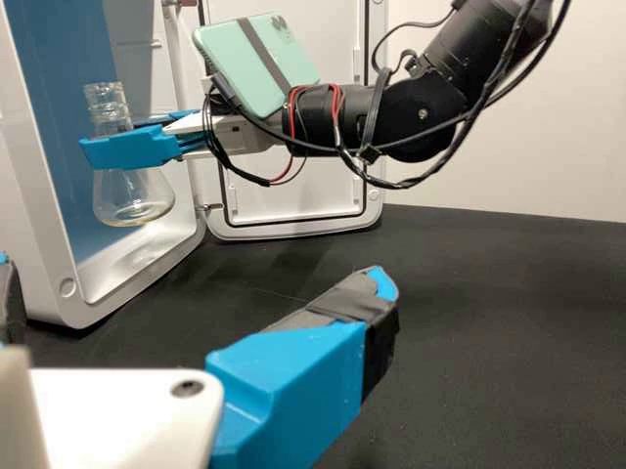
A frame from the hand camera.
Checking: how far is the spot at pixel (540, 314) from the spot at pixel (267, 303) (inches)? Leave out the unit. 11.4
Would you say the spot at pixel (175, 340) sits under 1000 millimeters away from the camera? Yes
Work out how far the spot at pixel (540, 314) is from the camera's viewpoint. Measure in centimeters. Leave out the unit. 45.7
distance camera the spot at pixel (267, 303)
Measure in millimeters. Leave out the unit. 497
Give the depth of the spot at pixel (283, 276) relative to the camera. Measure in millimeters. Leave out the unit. 557
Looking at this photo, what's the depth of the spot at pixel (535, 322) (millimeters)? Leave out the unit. 443
